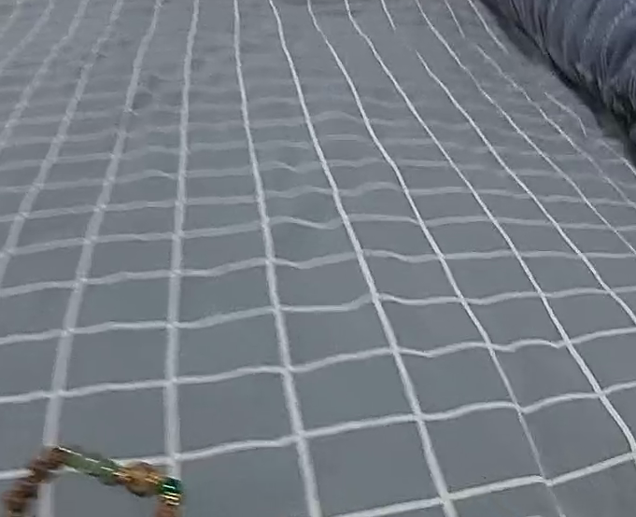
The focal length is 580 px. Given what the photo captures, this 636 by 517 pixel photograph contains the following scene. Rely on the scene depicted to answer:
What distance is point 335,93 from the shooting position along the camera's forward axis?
0.498m

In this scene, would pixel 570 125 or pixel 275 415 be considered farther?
pixel 570 125

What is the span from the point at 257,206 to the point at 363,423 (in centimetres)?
16.6

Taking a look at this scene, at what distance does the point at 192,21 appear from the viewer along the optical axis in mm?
623

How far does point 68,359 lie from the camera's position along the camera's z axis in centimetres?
23.1

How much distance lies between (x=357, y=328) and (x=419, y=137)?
23.5 centimetres

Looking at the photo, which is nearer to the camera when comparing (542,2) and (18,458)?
(18,458)

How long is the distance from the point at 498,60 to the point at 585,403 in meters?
0.521

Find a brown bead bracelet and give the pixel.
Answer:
(100, 511)

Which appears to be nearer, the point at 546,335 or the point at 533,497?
the point at 533,497

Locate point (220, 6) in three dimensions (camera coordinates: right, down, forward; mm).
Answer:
(-114, -319, 665)

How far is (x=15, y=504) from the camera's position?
17.0 centimetres

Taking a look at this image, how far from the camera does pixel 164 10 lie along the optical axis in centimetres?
64.6

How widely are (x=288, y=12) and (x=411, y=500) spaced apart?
62.7 centimetres

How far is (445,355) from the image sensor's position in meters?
0.254

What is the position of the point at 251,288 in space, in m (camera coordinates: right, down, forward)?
(-0.032, 0.015, 0.280)

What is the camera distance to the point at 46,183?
13.79 inches

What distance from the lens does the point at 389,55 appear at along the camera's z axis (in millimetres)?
595
